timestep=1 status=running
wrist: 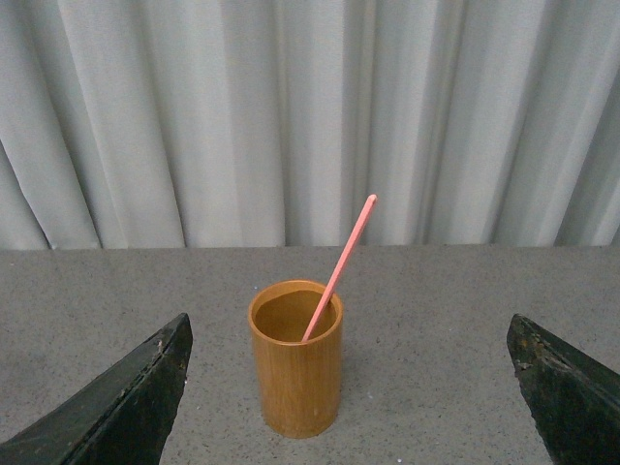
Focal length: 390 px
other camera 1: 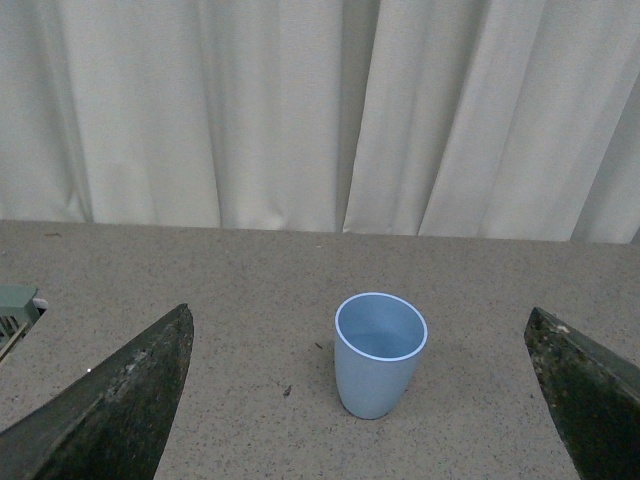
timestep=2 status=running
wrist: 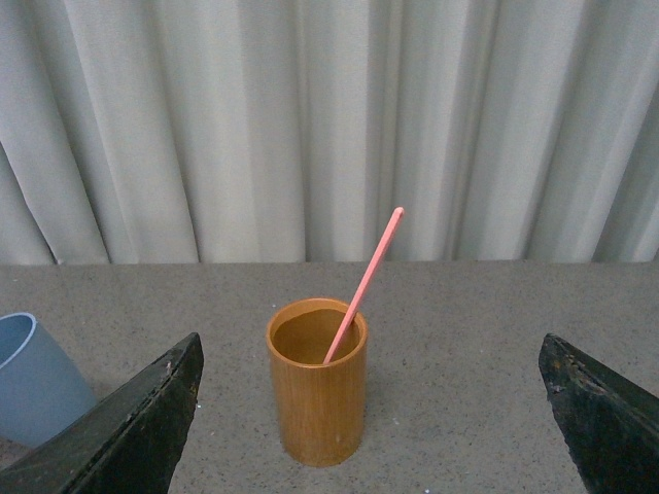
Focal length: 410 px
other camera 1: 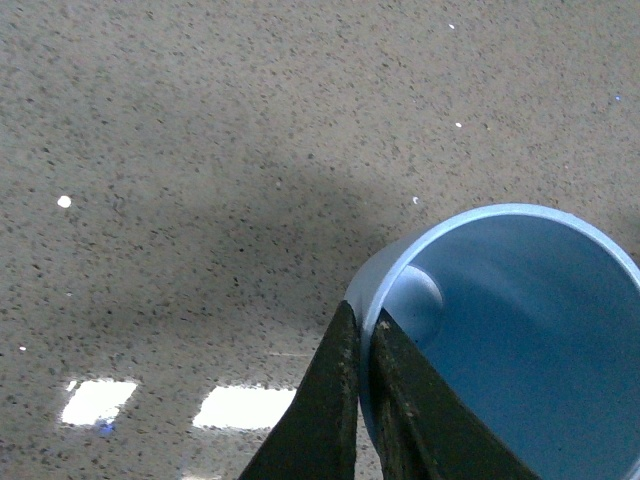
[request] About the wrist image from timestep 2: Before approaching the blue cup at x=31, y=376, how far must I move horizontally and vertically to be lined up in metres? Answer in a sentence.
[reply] Aiming the tool tip at the blue cup at x=31, y=376 without moving forward requires 0.245m to the left and 0.176m down.
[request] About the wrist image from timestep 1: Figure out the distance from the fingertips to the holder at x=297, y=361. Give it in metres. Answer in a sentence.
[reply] Distance from the claw tips to the holder at x=297, y=361 is estimated at 0.222m.
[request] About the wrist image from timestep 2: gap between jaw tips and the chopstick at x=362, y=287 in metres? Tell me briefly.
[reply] The chopstick at x=362, y=287 sits 0.231m from the gripper's fingertips.
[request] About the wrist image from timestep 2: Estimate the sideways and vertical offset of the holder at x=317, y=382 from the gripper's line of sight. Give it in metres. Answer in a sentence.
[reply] In its own frame, the gripper should go toward the holder at x=317, y=382 by 0.018m to the left and 0.167m down.
